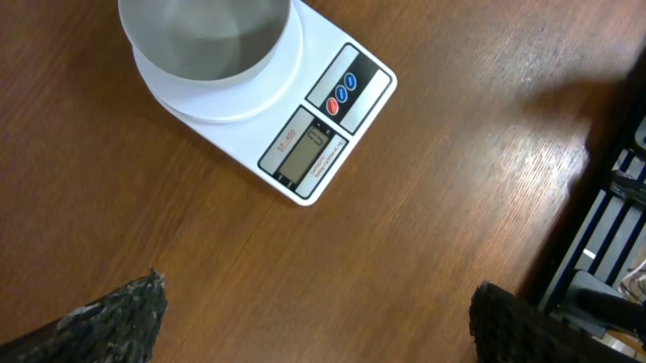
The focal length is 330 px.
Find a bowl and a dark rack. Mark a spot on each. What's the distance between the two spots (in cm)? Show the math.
Bowl: at (206, 40), depth: about 27.2 cm
Dark rack: at (606, 232), depth: about 30.8 cm
Gap in the image plane: about 40.2 cm
Depth gap = 30.8 - 27.2 = 3.6 cm
Distance = sqrt(gap in the image plane^2 + depth gap^2) = sqrt(40.2^2 + 3.6^2) = 40.4 cm
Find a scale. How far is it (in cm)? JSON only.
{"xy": [323, 131], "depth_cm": 29.9}
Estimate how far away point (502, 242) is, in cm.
32.3
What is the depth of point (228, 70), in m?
0.269
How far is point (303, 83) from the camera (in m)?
0.295
